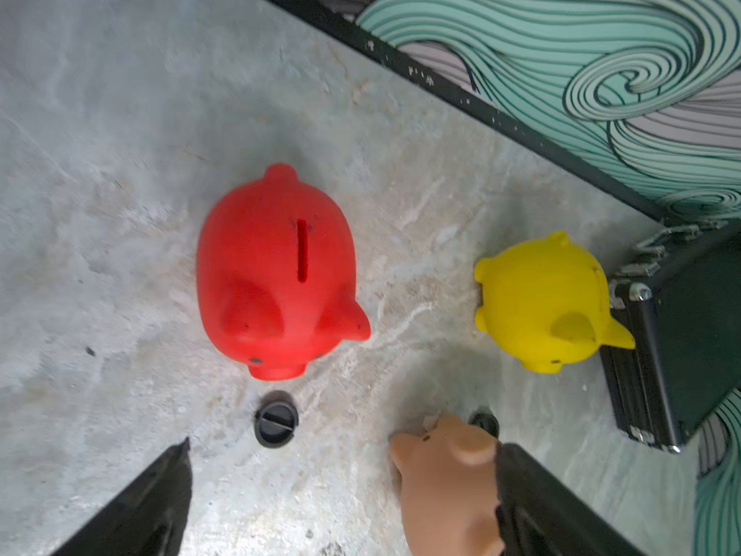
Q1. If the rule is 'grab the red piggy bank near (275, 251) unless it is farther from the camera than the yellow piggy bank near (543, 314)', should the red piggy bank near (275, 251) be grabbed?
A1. Yes.

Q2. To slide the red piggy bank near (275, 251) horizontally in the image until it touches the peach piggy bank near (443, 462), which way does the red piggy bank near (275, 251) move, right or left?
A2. Right.

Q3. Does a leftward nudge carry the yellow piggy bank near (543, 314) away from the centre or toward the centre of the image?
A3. Toward the centre.

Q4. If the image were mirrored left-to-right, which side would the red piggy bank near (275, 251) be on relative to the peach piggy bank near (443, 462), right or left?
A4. Right.

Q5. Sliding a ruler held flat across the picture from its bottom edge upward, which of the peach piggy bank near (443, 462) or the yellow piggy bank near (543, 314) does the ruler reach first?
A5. The peach piggy bank.

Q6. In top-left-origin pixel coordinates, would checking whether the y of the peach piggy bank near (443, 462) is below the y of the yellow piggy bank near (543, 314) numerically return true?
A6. No.

